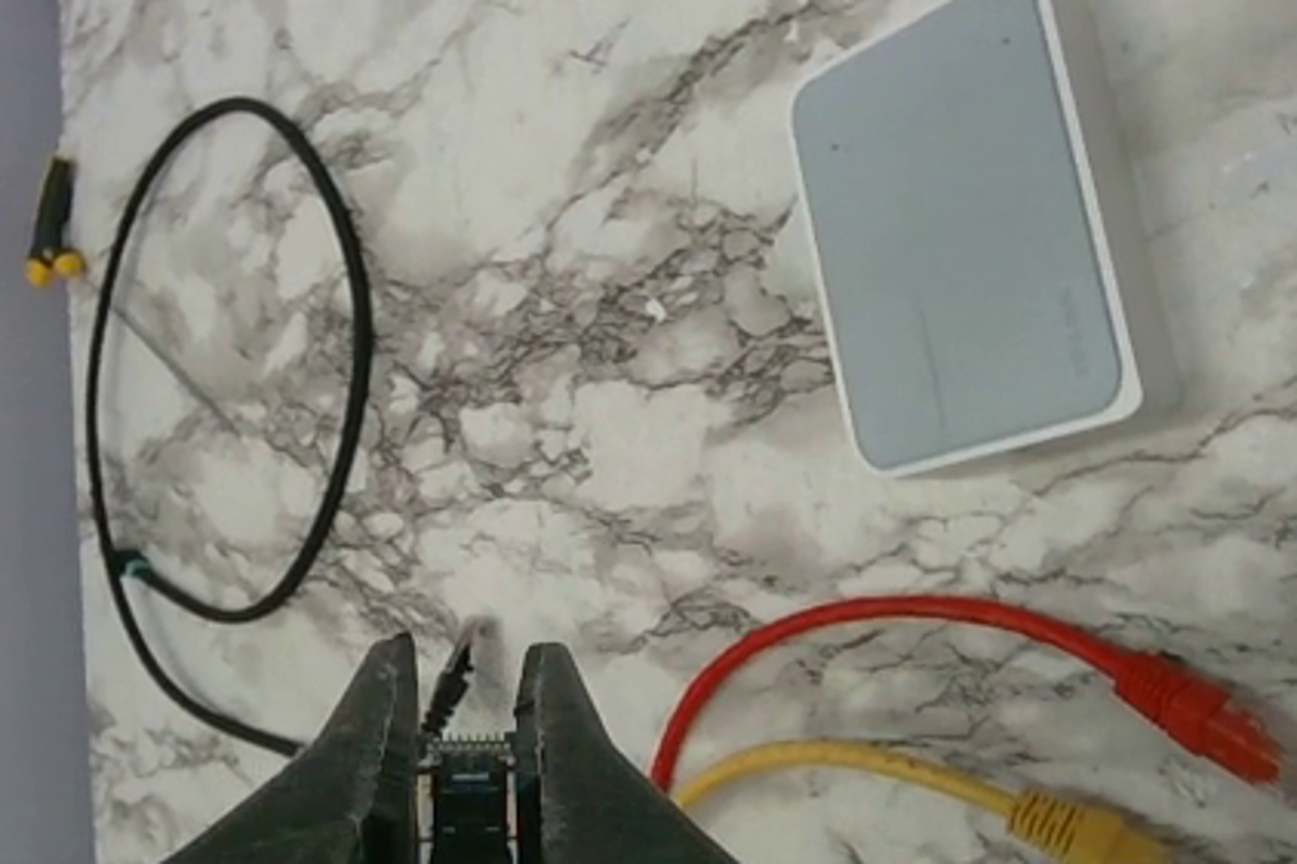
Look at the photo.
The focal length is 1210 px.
Q1. To end up at the white box at (966,229), should the black plug be nudged left or right?
A1. right

Q2. Tell me whether the white box at (966,229) needs to go down or up in the image to reach the black plug.
A2. down

Q3. Quick check: is the white box at (966,229) more than 2 inches wide? Reply YES or NO.
A3. YES

